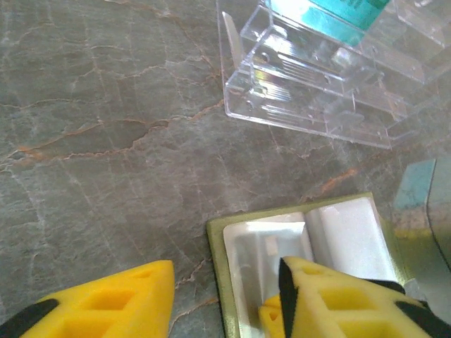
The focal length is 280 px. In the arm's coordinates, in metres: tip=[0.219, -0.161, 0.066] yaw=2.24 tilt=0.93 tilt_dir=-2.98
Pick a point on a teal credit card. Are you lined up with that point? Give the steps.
Teal credit card: at (331, 13)
Spot straight below the gripper: (165, 269)
Gap right in the picture ≈ 0.080 m
Gap up in the picture ≈ 0.156 m
Picture right, in the arm's axes = (cos(yaw), sin(yaw)) = (cos(2.24), sin(2.24)) = (-0.620, 0.784)
Picture up, in the arm's axes = (-sin(yaw), cos(yaw)) = (-0.784, -0.620)
Move = gap right * picture right + gap up * picture up = 0.080 * (-0.620, 0.784) + 0.156 * (-0.784, -0.620) = (-0.172, -0.034) m
Target = tip + move = (0.219, -0.161) + (-0.172, -0.034) = (0.047, -0.195) m
Length of the move = sqrt((-0.172)^2 + (-0.034)^2) = 0.175 m
Lined up (within 0.02 m)? 0.175 >= 0.02, so no
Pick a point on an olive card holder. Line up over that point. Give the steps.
Olive card holder: at (342, 238)
Spot straight below the gripper: (165, 269)
Gap right in the picture ≈ 0.130 m
Gap up in the picture ≈ 0.019 m
Picture right, in the arm's axes = (cos(yaw), sin(yaw)) = (cos(2.24), sin(2.24)) = (-0.620, 0.784)
Picture up, in the arm's axes = (-sin(yaw), cos(yaw)) = (-0.784, -0.620)
Move = gap right * picture right + gap up * picture up = 0.130 * (-0.620, 0.784) + 0.019 * (-0.784, -0.620) = (-0.095, 0.090) m
Target = tip + move = (0.219, -0.161) + (-0.095, 0.090) = (0.124, -0.071) m
Length of the move = sqrt((-0.095)^2 + 0.090^2) = 0.131 m
Lined up before the move (within 0.02 m)? 0.131 >= 0.02, so no
